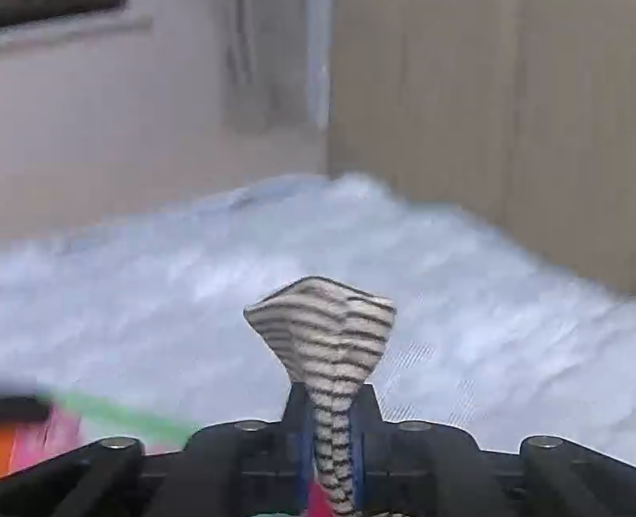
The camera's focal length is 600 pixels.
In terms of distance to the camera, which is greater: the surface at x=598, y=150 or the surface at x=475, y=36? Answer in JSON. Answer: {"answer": "surface at x=475, y=36"}
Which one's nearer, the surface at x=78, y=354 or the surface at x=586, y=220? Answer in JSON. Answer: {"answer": "surface at x=78, y=354"}
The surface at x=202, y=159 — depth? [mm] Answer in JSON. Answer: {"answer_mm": 1626}
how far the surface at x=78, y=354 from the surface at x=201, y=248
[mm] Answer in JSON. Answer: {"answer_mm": 212}
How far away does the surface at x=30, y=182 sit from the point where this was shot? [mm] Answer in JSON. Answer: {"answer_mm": 1410}
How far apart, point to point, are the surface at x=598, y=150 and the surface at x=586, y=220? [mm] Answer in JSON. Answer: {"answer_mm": 71}
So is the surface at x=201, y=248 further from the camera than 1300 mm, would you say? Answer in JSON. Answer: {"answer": false}
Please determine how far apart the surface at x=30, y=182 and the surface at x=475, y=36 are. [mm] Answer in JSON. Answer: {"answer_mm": 1206}
